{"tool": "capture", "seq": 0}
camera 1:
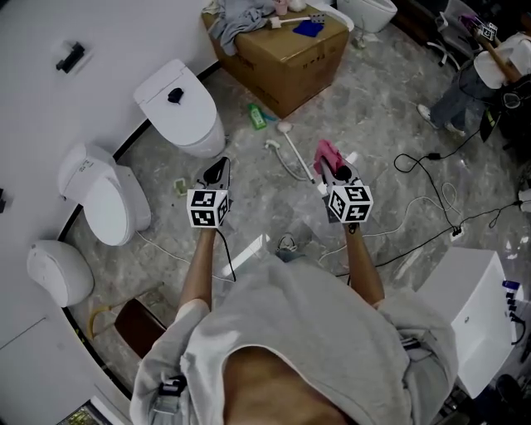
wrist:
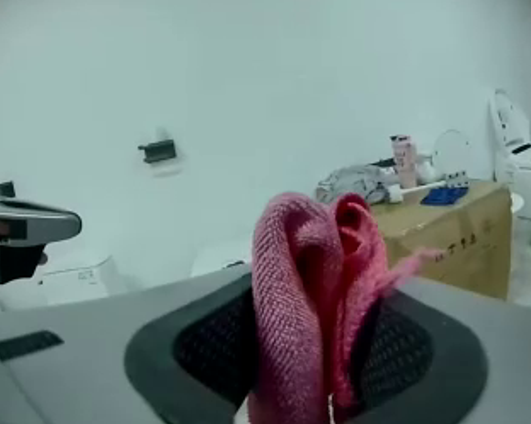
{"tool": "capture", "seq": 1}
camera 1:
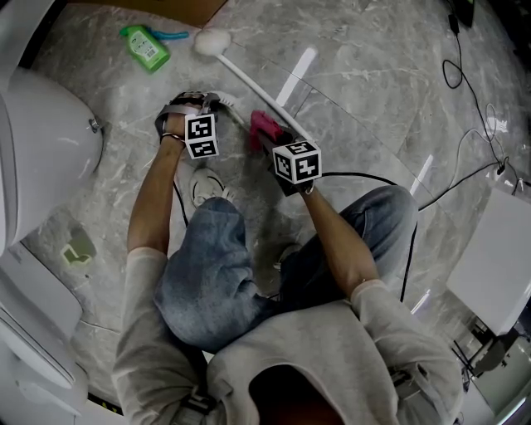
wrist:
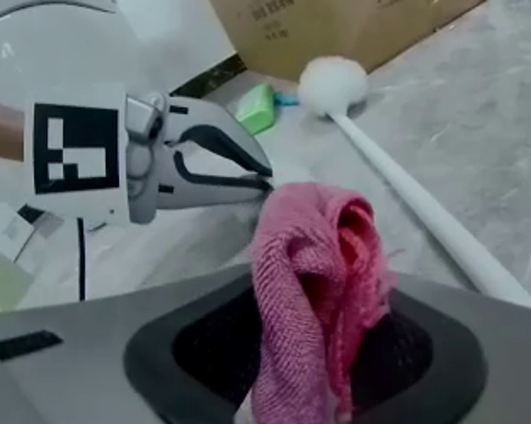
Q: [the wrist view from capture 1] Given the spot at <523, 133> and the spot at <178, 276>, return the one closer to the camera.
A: the spot at <523, 133>
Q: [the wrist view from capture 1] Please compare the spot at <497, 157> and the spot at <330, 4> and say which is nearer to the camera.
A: the spot at <497, 157>
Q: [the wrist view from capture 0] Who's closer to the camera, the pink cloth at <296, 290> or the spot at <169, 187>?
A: the pink cloth at <296, 290>
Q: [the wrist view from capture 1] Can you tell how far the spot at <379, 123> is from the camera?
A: 0.30 m
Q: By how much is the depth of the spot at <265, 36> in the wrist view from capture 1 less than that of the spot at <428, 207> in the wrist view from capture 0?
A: 0.25 m
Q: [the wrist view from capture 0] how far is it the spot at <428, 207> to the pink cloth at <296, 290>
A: 0.91 m
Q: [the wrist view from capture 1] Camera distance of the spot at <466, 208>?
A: 0.17 m
